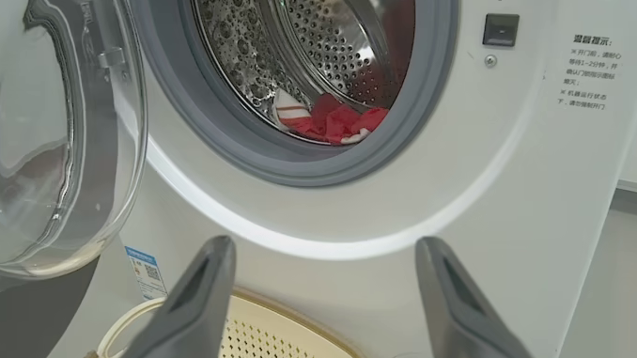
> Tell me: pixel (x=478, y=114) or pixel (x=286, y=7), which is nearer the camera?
pixel (x=478, y=114)
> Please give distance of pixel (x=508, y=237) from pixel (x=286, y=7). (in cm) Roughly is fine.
approx. 54 centimetres
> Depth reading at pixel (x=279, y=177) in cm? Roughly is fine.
approx. 46 centimetres
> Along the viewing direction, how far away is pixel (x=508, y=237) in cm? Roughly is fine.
approx. 36 centimetres
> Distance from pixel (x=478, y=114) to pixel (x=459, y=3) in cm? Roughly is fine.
approx. 8 centimetres
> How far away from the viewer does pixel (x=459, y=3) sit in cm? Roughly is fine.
approx. 31 centimetres
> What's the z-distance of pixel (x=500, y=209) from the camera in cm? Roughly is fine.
approx. 35 centimetres
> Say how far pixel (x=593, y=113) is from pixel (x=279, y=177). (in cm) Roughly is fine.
approx. 27 centimetres
